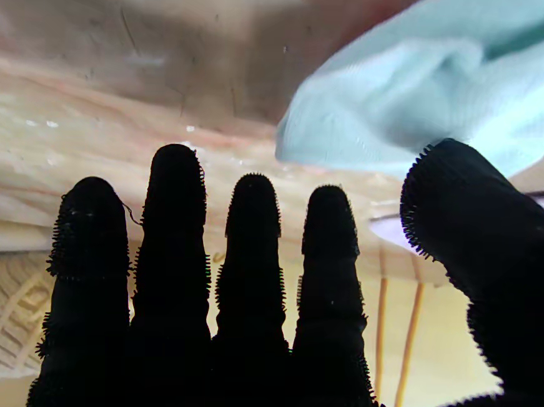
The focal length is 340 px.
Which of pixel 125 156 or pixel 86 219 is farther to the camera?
pixel 125 156

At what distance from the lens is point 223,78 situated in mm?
104

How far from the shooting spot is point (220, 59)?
0.317ft

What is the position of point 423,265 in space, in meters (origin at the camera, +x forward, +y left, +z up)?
(0.394, -0.166, -0.069)

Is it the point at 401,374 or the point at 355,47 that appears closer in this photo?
the point at 355,47

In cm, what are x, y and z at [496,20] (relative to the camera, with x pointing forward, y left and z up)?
(7.7, -4.7, 3.9)

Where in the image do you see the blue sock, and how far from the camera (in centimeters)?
[469, 96], 9.1 centimeters

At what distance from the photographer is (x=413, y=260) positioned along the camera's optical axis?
14.29 inches

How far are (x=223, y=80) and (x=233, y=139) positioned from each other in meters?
0.039

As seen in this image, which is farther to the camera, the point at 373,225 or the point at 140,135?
the point at 373,225

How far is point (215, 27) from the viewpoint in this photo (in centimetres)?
8.5

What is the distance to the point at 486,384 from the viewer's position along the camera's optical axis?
58.0cm

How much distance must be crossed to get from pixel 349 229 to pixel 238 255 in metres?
0.037

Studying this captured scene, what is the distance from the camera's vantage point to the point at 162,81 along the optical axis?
4.26 inches

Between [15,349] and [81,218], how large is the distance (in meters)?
0.418

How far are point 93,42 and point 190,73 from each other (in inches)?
1.11

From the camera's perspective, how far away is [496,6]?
74 mm

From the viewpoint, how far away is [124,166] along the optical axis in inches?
7.15
